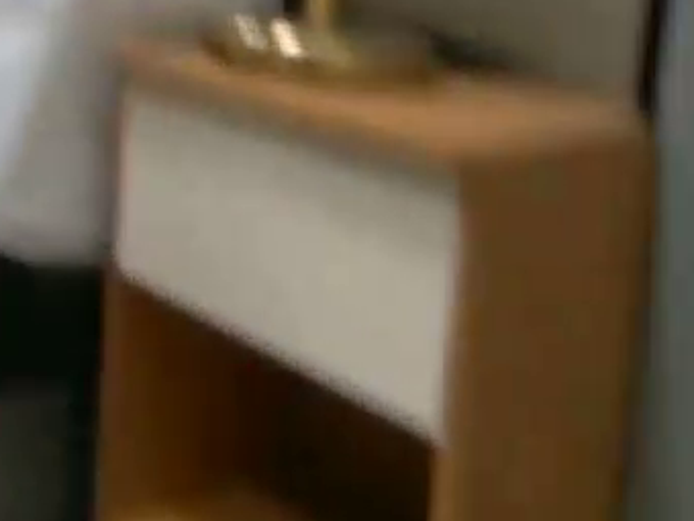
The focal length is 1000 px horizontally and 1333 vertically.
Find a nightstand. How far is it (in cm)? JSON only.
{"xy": [376, 293], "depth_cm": 71.5}
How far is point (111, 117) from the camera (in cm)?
91.4
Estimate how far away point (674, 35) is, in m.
0.843
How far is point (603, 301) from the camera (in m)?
0.822
